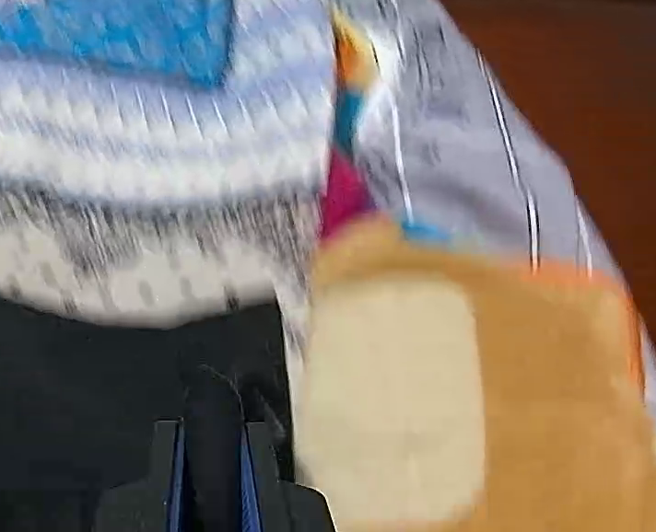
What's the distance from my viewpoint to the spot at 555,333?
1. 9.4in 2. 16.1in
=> 1.
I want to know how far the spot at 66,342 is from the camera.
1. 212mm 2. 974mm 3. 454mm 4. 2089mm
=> 1.
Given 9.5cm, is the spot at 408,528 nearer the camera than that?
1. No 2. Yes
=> 1.
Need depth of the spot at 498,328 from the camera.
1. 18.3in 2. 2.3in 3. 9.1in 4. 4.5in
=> 3.
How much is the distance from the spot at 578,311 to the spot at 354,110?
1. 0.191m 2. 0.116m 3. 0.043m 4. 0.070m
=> 1.
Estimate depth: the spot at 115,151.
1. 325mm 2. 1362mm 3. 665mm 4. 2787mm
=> 1.
